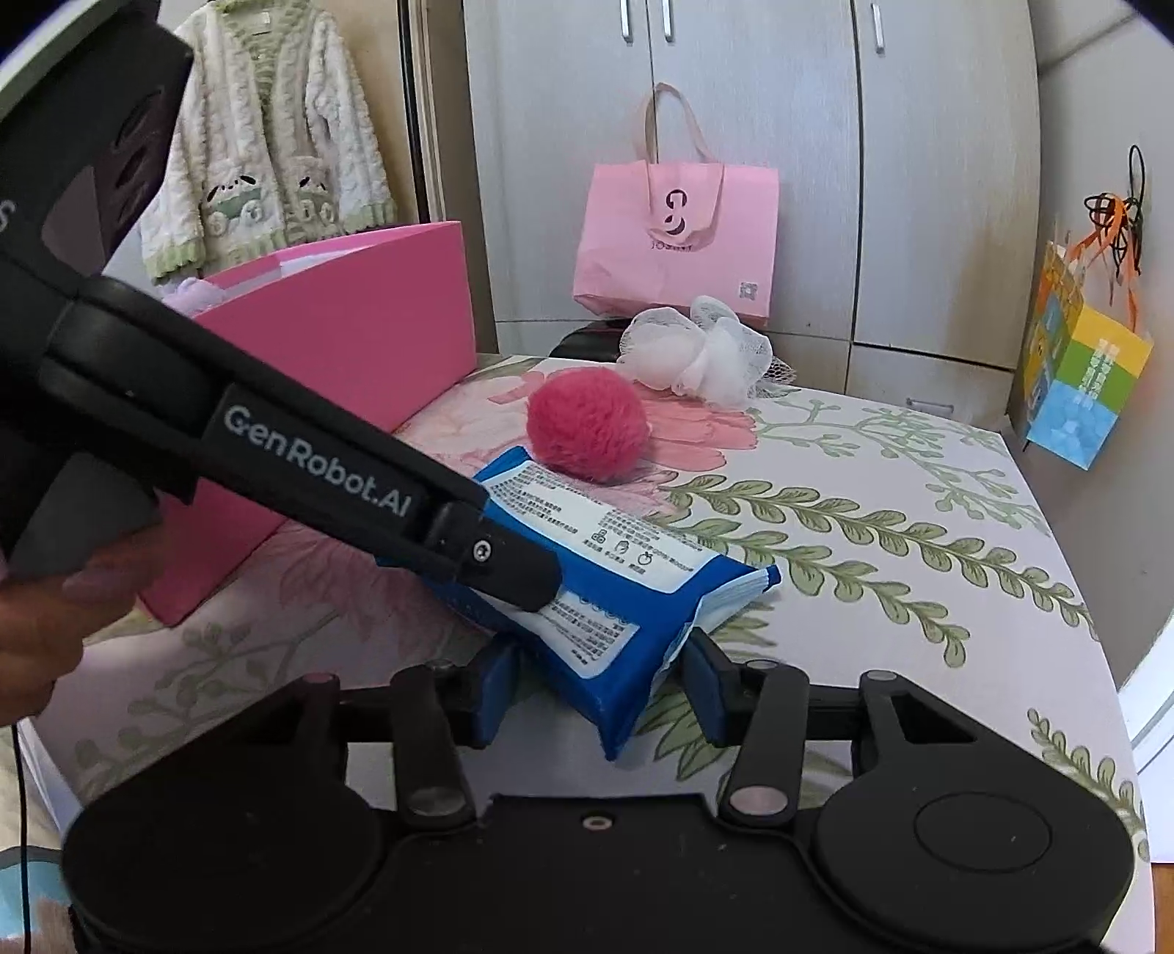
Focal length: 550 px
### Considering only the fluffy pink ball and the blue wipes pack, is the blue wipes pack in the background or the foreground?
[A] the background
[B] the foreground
B

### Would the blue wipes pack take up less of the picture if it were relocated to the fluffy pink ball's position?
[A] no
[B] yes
B

